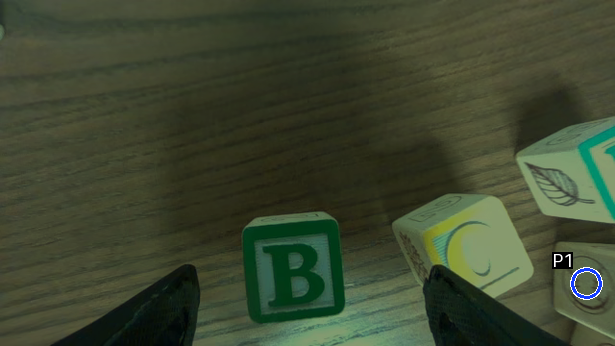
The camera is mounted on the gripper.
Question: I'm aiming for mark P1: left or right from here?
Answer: Right

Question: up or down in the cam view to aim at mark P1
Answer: Down

